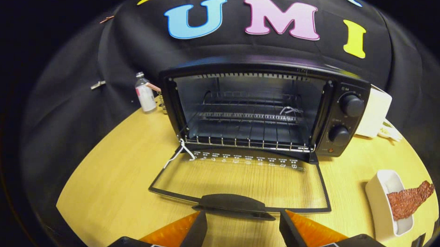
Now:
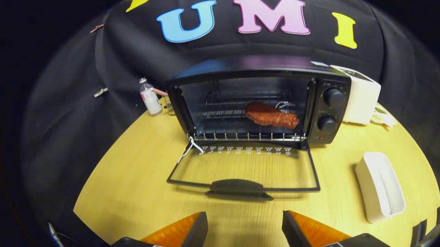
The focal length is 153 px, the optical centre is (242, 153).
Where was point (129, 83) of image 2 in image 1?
[127, 77]
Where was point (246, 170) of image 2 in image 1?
[244, 182]
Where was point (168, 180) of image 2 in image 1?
[150, 188]
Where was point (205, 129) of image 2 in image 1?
[199, 132]
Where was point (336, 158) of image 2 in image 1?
[344, 173]
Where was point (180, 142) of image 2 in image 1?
[170, 145]
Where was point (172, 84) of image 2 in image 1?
[167, 76]
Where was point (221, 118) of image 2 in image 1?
[218, 121]
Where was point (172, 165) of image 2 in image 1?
[157, 170]
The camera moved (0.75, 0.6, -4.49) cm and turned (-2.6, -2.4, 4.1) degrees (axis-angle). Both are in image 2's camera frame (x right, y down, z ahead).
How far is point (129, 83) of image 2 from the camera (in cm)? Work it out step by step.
In image 1: (127, 77)
Lens distortion: too large to triangulate
Estimated depth ≈ 61.1 cm
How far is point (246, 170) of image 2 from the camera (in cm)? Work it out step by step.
In image 1: (244, 182)
Lens distortion: too large to triangulate
Estimated depth ≈ 29.9 cm
